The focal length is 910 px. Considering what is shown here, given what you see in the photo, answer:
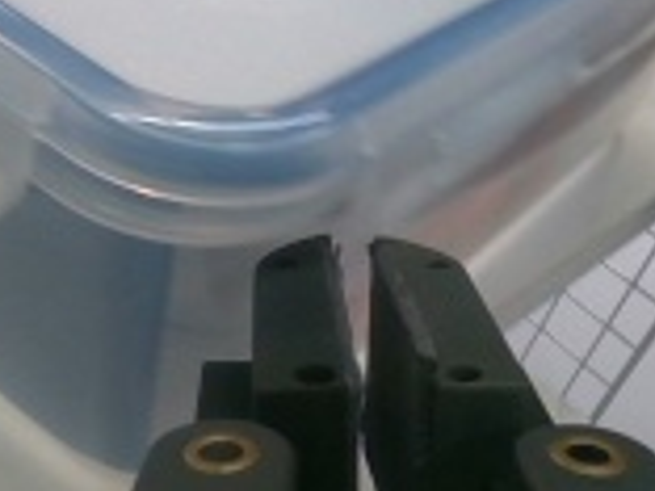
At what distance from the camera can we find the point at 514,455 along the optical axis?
0.075m

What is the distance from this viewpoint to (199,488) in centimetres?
7.0

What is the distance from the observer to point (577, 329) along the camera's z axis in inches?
19.36

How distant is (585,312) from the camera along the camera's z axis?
0.498 meters

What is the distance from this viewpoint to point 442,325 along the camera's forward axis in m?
0.093

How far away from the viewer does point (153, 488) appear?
0.070 metres
